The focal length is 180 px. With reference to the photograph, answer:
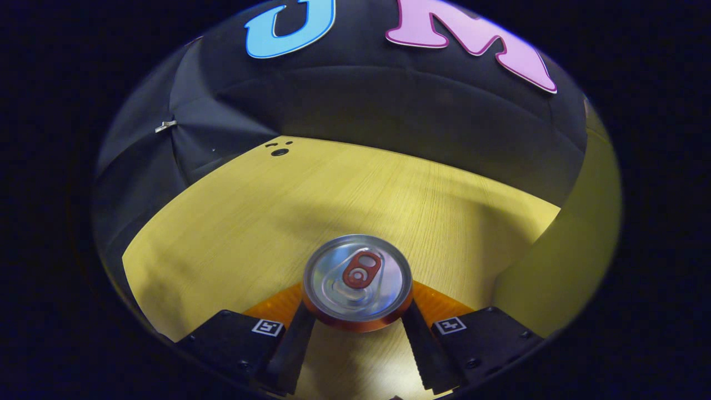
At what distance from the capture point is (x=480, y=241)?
0.757 feet

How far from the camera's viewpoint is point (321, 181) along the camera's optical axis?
351mm

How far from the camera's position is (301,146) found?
49.3 cm

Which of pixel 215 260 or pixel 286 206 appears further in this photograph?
pixel 286 206

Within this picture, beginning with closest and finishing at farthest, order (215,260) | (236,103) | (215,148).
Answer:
1. (215,260)
2. (236,103)
3. (215,148)

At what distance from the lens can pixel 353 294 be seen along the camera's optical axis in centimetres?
7.5

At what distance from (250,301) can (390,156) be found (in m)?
0.449

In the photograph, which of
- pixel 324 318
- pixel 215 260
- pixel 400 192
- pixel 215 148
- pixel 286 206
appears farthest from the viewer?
pixel 215 148

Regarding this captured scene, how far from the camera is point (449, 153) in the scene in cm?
37.2

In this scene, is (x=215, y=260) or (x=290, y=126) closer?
(x=215, y=260)

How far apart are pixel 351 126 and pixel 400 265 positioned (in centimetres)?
43.6

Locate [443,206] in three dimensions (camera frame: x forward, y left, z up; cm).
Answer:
(29.6, -15.7, -0.2)

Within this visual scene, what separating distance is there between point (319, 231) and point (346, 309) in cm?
18.7

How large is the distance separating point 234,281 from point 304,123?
50.0 cm

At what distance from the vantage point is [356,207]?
0.958 feet

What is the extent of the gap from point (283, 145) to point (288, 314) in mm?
560

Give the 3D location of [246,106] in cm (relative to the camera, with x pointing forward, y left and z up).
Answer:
(44.0, 38.5, 39.3)

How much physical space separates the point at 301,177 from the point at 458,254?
13.17 inches

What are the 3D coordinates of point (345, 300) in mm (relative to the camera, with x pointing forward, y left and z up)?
(73, 5, -51)

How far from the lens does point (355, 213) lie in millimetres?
283

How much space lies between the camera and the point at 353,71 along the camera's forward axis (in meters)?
0.273

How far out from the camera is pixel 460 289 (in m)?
0.172
